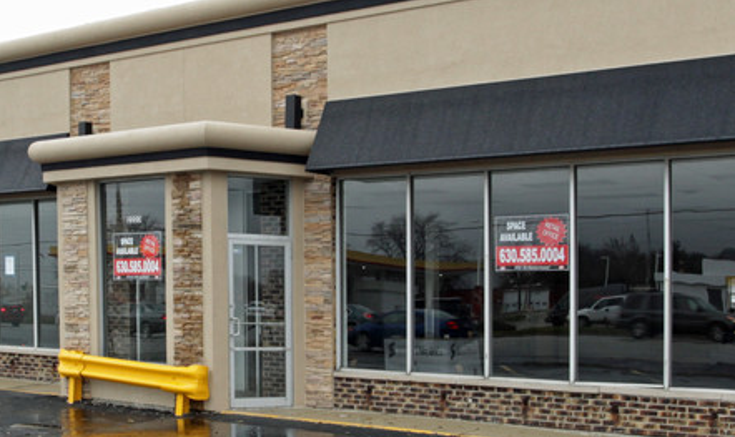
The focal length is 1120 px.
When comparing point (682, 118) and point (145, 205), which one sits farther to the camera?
point (145, 205)

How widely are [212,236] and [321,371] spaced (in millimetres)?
2381

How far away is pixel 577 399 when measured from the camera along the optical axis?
1300 cm

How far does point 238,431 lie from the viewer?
533 inches

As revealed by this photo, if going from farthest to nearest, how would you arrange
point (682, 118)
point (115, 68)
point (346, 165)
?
point (115, 68) → point (346, 165) → point (682, 118)

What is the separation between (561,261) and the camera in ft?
43.2

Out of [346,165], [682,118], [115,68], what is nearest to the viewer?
[682,118]

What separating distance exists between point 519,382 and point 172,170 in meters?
5.26

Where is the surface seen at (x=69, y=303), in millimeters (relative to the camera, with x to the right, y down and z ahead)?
(-4400, 1246, 16398)

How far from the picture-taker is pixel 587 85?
12.9 meters

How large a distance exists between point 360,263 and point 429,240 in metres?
1.17

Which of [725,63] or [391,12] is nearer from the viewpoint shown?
[725,63]

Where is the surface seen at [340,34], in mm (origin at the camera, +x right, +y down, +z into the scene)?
(-379, -2532, 15238)

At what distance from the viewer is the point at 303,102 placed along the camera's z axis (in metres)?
15.6

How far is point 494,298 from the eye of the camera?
1372 cm

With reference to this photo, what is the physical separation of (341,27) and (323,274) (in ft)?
11.1

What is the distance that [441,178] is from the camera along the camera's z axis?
46.6 ft

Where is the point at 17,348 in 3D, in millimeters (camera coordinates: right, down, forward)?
(-5936, 2194, 18867)

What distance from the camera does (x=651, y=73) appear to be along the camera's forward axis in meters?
12.5

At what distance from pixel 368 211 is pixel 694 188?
172 inches

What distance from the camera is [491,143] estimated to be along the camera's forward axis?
13.3m

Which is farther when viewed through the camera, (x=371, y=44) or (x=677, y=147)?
(x=371, y=44)

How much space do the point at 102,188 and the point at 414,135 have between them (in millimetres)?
4846
